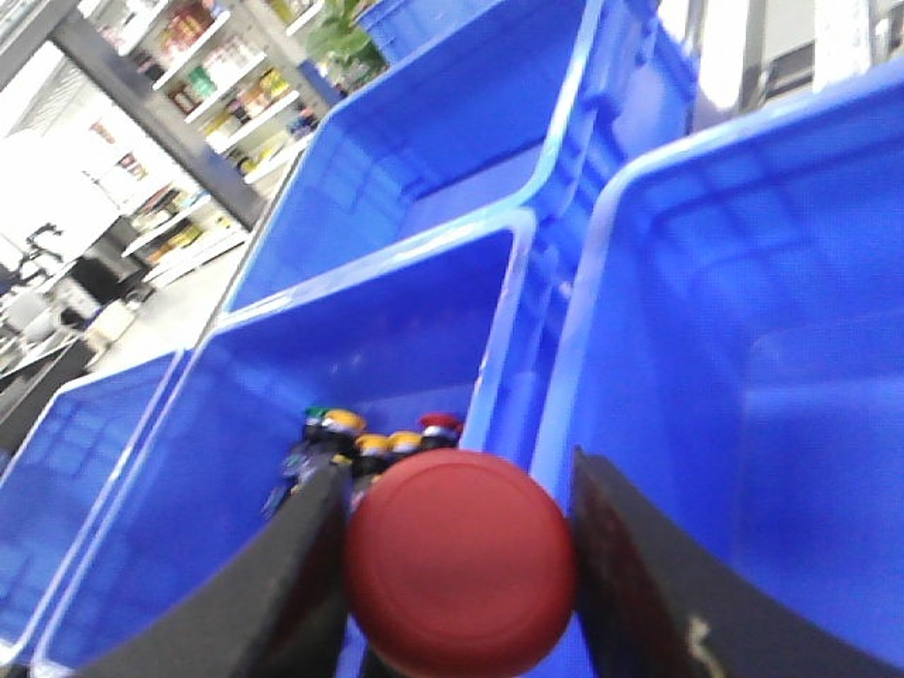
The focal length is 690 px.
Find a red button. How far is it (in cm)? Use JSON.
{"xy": [461, 562], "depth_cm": 10.6}
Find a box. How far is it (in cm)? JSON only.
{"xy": [735, 367], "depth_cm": 43.8}
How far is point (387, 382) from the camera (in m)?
0.68
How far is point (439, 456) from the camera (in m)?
0.11
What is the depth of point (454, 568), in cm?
10.5
